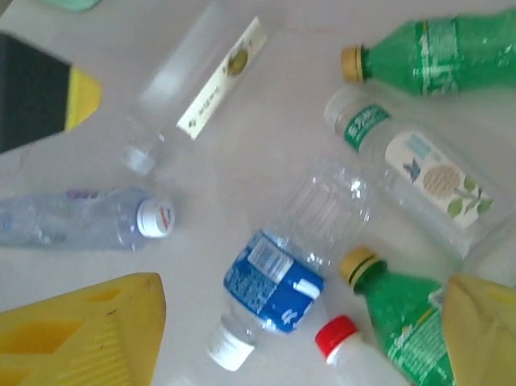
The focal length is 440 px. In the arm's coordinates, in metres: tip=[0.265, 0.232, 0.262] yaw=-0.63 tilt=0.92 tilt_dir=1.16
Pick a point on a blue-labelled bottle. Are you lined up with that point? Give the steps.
Blue-labelled bottle: pixel (278, 279)
Spot straight below the gripper: (390, 320)
Gap right in the image ≈ -0.069 m
Gap up in the image ≈ 0.025 m
Image right, in the arm's axes = (cos(yaw), sin(yaw)) = (cos(-0.63), sin(-0.63)) = (0.808, -0.589)
Image up, in the arm's axes = (-sin(yaw), cos(yaw)) = (0.589, 0.808)
Move = gap right · image right + gap up · image up = -0.069 · (0.808, -0.589) + 0.025 · (0.589, 0.808) = (-0.041, 0.061) m
Goal = tip + move = (0.265, 0.232) + (-0.041, 0.061) = (0.224, 0.293) m
Distance to move = √((-0.041)² + 0.061²) = 0.073 m
Lined up (within 0.02 m)? 0.073 ≥ 0.02, so no
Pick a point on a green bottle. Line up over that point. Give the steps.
Green bottle: pixel (450, 63)
Spot straight below the gripper: (390, 320)
Gap right in the image ≈ 0.059 m
Gap up in the image ≈ 0.174 m
Image right, in the arm's axes = (cos(yaw), sin(yaw)) = (cos(-0.63), sin(-0.63)) = (0.808, -0.589)
Image up, in the arm's axes = (-sin(yaw), cos(yaw)) = (0.589, 0.808)
Move = gap right · image right + gap up · image up = 0.059 · (0.808, -0.589) + 0.174 · (0.589, 0.808) = (0.150, 0.106) m
Goal = tip + move = (0.265, 0.232) + (0.150, 0.106) = (0.415, 0.338) m
Distance to move = √(0.150² + 0.106²) = 0.184 m
Lined up to begin with (within 0.02 m)? 0.184 ≥ 0.02, so no
